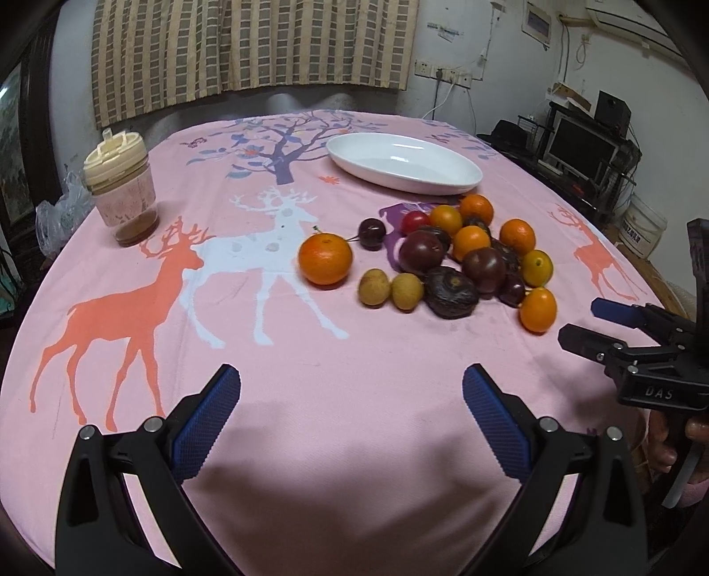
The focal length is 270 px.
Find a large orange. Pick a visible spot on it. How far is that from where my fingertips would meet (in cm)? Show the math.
Where the fingertips would meet: pixel (350, 362), depth ~ 13.1 cm
Large orange: pixel (323, 254), depth ~ 20.1 cm
Ahead = object depth - fingertip depth = 20.1 - 13.1 = 7.0 cm
Right of the fingertips ~ -2.0 cm
Down from the fingertips ~ -6.2 cm
Straight-line distance = sqrt(ahead**2 + right**2 + down**2) = sqrt(7.0**2 + (-2.0)**2 + (-6.2)**2) = 9.6 cm
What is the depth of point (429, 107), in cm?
112.3
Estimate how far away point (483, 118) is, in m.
1.188
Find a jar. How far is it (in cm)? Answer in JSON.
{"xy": [134, 220], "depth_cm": 22.9}
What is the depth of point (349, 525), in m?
0.098
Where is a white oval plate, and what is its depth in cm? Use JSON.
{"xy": [399, 162], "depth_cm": 43.5}
